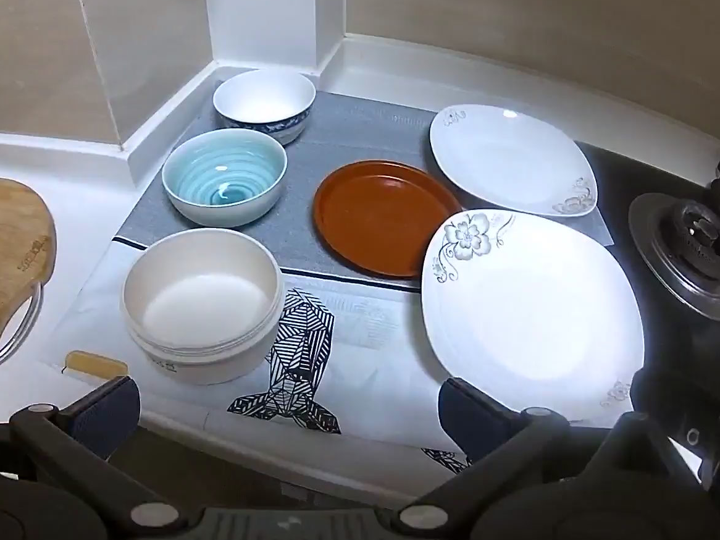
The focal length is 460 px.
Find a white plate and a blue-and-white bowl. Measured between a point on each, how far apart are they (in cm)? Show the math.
White plate: at (529, 310), depth ≈ 35.8 cm
Blue-and-white bowl: at (224, 179), depth ≈ 46.7 cm
Difference in the image plane ≈ 30.3 cm
Depth difference = 46.7 − 35.8 = 10.9 cm
Total distance = √(difference in the image plane² + depth difference²) = √(30.3² + 10.9²) = 32.2 cm
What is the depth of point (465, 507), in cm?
6.1
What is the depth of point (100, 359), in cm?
33.7
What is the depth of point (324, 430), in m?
0.30
